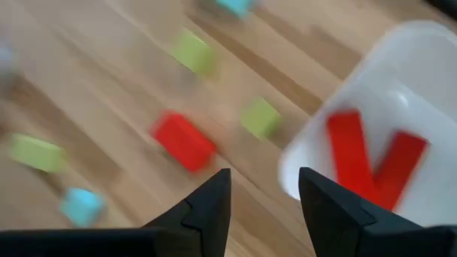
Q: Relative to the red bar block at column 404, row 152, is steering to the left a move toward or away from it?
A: Away from
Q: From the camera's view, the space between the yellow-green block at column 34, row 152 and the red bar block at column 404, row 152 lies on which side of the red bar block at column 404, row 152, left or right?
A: Left
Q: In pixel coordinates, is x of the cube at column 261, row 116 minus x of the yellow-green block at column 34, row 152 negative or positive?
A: Positive
